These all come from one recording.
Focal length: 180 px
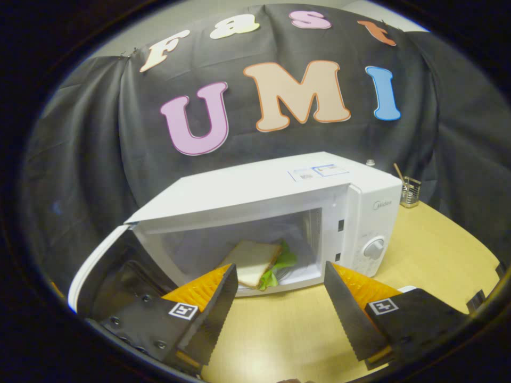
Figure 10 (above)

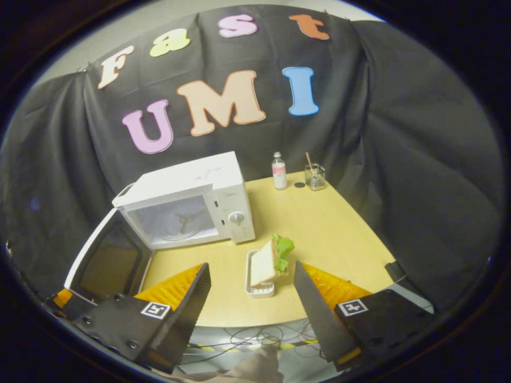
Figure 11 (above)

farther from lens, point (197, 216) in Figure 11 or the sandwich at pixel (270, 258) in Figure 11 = point (197, 216) in Figure 11
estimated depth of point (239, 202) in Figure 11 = 18.1 inches
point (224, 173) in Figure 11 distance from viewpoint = 19.1 inches
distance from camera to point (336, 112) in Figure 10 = 20.1 inches
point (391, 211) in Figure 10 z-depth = 7.5 inches
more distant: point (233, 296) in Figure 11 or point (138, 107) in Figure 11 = point (138, 107) in Figure 11
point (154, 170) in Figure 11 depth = 32.5 inches
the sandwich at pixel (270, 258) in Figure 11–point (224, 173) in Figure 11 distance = 11.4 inches
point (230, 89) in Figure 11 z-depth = 24.6 inches
